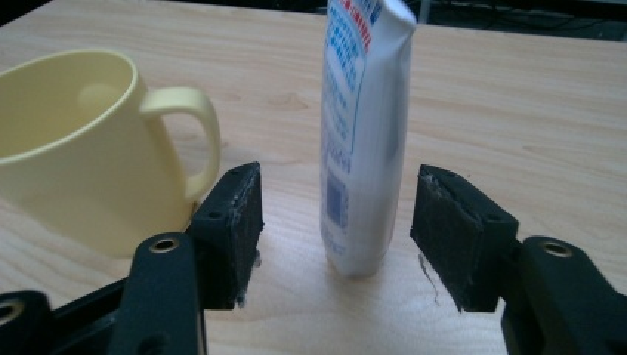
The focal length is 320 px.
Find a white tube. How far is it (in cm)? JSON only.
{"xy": [363, 141], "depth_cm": 11.1}
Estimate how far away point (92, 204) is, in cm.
15.3
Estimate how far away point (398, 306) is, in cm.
17.2
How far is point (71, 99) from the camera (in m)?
0.190
